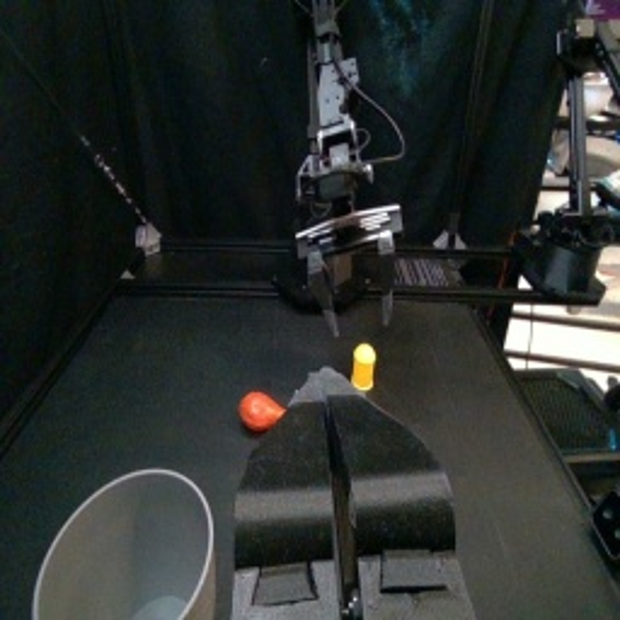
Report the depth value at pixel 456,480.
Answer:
0.497 m
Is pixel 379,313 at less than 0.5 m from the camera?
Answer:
no
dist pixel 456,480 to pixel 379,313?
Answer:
0.331 m
